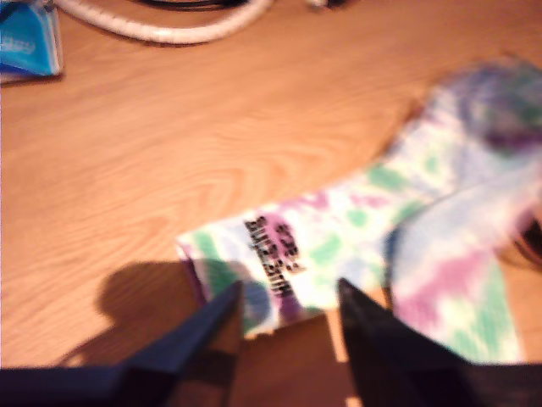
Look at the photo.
Input: Answer this for the image: the spot at (445, 318) closer to the camera than the spot at (153, 142)? (yes/no)
Output: Yes.
Input: Can you tell how much farther the camera is from the spot at (407, 47) than from the spot at (85, 337)? Use inches.
Output: 5.6
Input: the depth at the spot at (371, 209)? Use inches.
Output: 10.0
Input: So how far away from us is the spot at (397, 203) in this picture? Use inches.
Output: 9.9
Input: In three-dimensional space, how far apart are the spot at (24, 223) and the spot at (153, 142)? Use inches.
Output: 3.7
Input: Give the depth of the spot at (24, 223) relative to the camera. Use inches.
Output: 9.2
